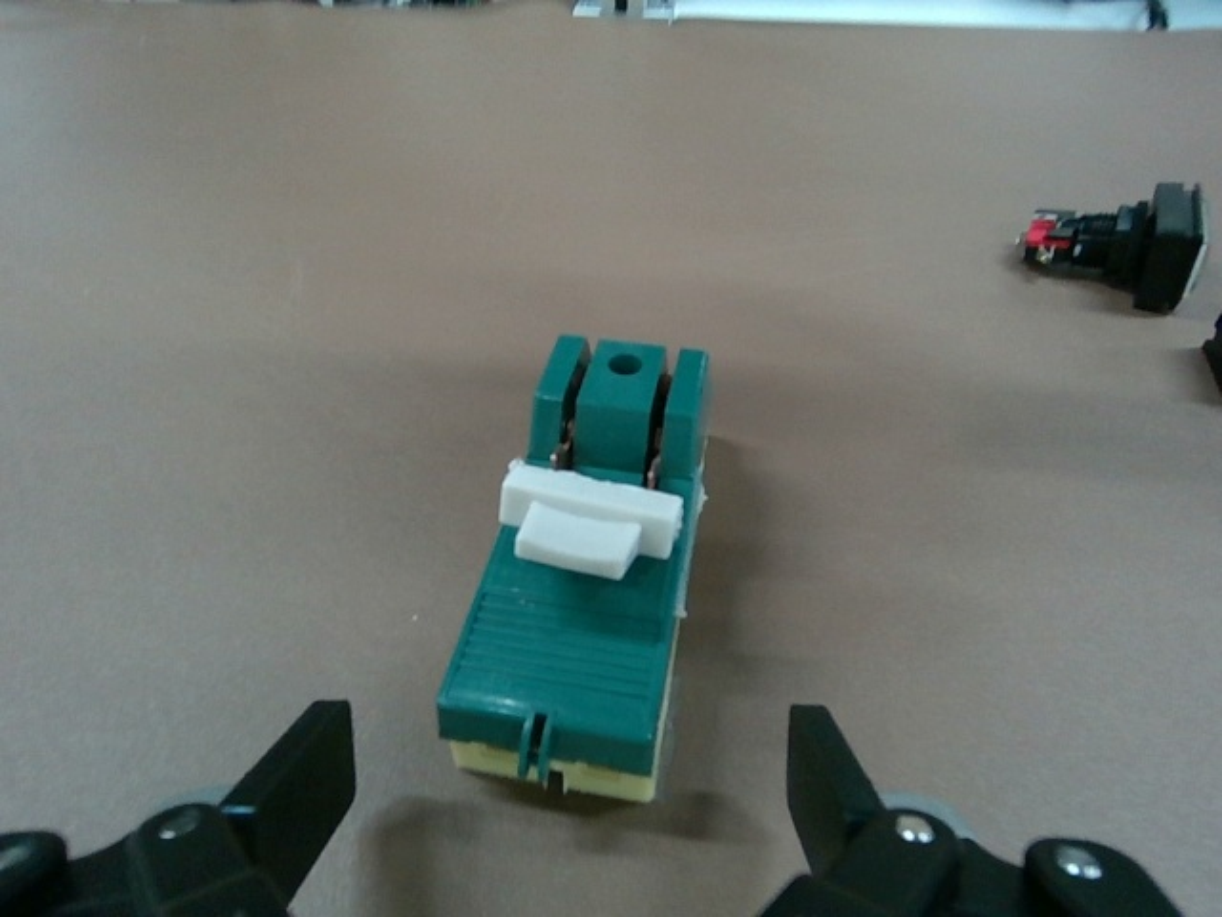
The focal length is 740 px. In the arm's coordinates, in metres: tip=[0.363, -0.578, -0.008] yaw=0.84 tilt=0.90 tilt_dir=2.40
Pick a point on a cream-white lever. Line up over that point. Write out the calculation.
Cream-white lever: pixel (587, 522)
Where the gripper would land: (570, 746)
Offset right in the picture ≈ 0.004 m
Offset up in the picture ≈ 0.027 m
Picture right, in the arm's axes = (cos(yaw), sin(yaw)) = (cos(0.84), sin(0.84)) = (0.667, 0.745)
Picture up, in the arm's axes = (-sin(yaw), cos(yaw)) = (-0.745, 0.667)
Move = offset right × picture right + offset up × picture up = 0.004 × (0.667, 0.745) + 0.027 × (-0.745, 0.667) = (-0.017, 0.021) m
Goal = tip + move = (0.363, -0.578) + (-0.017, 0.021) = (0.346, -0.557) m
Distance to move = √((-0.017)² + 0.021²) = 0.027 m
Lined up before the move (within 0.02 m)? 0.027 ≥ 0.02, so no
